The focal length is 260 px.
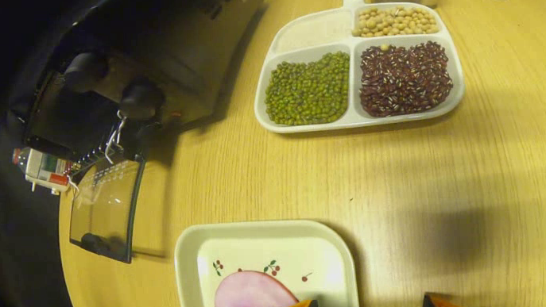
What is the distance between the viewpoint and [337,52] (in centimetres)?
22.3

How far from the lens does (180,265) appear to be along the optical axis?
0.217 m

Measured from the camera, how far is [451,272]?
12.0 centimetres

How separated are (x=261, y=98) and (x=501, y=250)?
0.242 m

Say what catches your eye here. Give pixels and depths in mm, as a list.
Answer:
- ham slice (245, 301): 181 mm

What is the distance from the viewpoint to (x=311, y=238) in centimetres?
17.9

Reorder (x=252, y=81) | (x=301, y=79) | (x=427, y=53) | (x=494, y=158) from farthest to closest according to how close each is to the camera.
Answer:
(x=252, y=81)
(x=301, y=79)
(x=427, y=53)
(x=494, y=158)

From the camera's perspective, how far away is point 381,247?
0.152 meters

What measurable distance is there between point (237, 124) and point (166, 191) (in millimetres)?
127

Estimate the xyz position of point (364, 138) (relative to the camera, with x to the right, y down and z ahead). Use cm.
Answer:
(7.0, -1.4, 19.1)

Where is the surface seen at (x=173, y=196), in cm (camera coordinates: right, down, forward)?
(-12.1, 4.9, 28.5)

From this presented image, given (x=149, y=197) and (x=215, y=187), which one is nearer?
(x=215, y=187)

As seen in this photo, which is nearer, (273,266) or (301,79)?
(273,266)

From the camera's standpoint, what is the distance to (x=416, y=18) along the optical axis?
0.675 feet

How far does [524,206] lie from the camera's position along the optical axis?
10.8cm

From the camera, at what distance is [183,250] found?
225mm

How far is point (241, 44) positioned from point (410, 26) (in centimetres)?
22.0

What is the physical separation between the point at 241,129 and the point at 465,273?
0.802 ft
